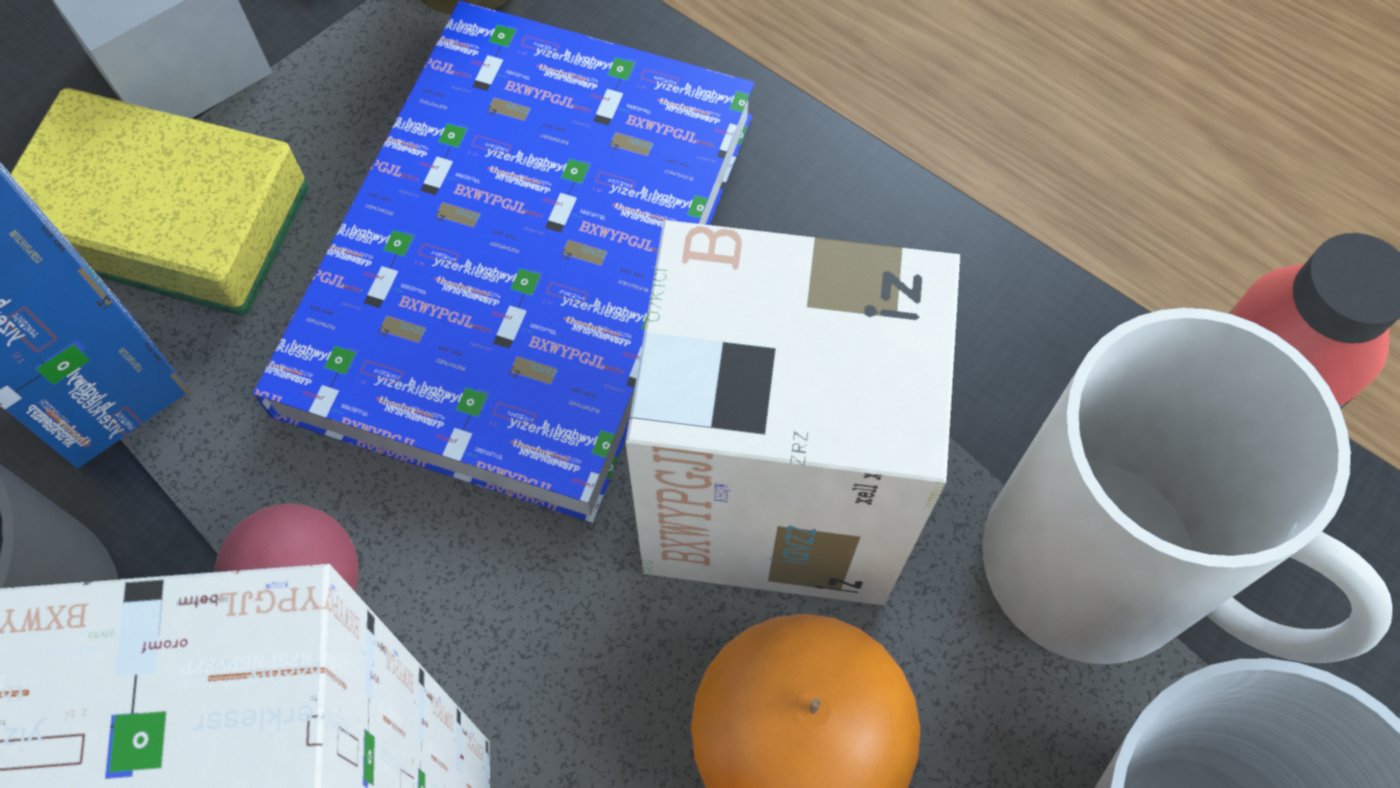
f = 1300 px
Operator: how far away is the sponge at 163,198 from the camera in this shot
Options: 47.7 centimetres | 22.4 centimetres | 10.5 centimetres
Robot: 47.7 centimetres
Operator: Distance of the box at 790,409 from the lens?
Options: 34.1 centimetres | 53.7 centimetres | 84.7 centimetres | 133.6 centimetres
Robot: 34.1 centimetres
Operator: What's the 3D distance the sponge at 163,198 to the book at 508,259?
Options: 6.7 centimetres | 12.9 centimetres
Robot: 12.9 centimetres
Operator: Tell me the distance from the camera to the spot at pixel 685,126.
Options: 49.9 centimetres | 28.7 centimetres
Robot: 49.9 centimetres
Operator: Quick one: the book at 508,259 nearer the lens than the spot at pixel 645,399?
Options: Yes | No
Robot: No
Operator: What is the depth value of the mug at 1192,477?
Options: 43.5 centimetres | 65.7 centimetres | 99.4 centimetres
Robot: 43.5 centimetres
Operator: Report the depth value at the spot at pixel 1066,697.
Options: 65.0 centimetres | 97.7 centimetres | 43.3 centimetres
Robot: 43.3 centimetres
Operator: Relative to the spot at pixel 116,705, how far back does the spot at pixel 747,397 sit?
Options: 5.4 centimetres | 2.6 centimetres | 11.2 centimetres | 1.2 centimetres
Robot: 11.2 centimetres
